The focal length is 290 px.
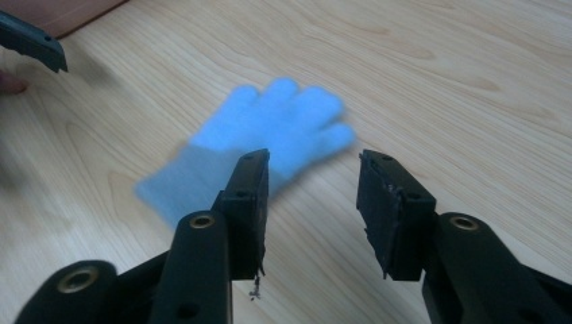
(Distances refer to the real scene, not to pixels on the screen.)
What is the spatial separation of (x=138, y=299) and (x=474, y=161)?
7.48 inches

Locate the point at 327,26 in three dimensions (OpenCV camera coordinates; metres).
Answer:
(0.035, -0.113, 0.244)

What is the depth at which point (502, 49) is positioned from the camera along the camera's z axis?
22.3cm

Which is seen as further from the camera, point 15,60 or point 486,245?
point 15,60

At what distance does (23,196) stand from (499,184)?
289mm

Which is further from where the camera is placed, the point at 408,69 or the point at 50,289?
the point at 408,69

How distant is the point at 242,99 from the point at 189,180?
6.9 centimetres

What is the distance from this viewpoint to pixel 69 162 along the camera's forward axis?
0.191 meters

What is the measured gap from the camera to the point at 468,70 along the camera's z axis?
21.4cm

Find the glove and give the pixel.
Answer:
[263,143]

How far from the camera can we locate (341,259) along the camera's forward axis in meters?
0.154

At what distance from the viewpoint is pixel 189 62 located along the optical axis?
230 millimetres

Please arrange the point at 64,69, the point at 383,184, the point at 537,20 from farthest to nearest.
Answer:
the point at 537,20, the point at 64,69, the point at 383,184

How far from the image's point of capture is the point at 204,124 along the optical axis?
19.3cm

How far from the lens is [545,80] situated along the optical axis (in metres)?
0.206

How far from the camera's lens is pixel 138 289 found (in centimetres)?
6.2

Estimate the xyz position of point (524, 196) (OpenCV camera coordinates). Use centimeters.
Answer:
(13.6, 2.0, 16.6)

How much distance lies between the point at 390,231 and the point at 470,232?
18 mm
